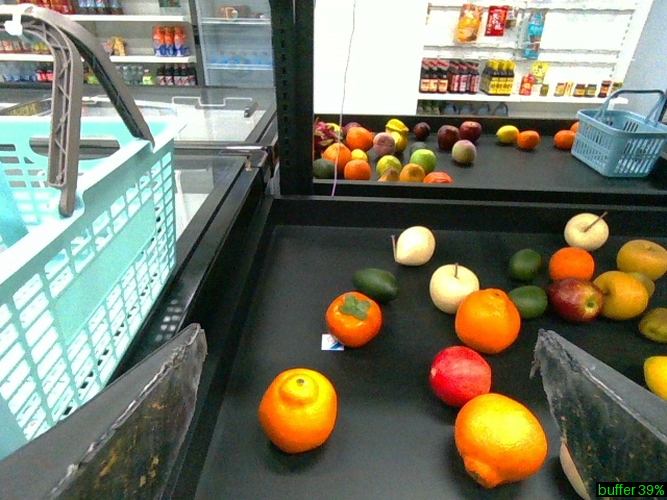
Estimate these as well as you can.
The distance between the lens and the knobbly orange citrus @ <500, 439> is 44.4 cm.
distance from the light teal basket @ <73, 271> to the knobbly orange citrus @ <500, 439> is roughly 43.6 cm
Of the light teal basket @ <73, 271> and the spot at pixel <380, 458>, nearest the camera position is the light teal basket @ <73, 271>.
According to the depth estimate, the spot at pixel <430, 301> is 75.5 cm from the camera.
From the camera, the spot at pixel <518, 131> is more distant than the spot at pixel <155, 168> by 117.2 cm.
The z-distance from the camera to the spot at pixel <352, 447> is 50.9 cm.
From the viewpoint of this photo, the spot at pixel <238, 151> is 98.7 cm away.
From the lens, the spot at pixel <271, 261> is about 86.5 cm away.
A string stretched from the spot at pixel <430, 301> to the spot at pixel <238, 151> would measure 57.1 cm.
